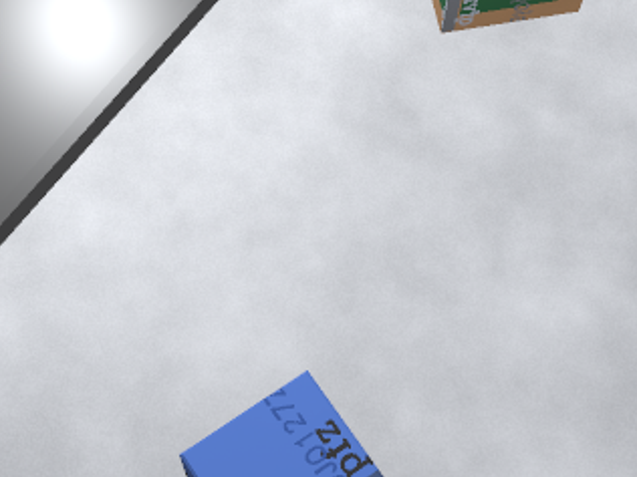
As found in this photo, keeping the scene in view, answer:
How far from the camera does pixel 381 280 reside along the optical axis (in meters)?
0.458

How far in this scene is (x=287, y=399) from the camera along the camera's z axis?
34.7 cm

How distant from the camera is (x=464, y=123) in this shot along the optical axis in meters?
0.481

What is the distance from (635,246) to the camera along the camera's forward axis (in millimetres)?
465

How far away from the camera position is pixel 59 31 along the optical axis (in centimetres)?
48.7
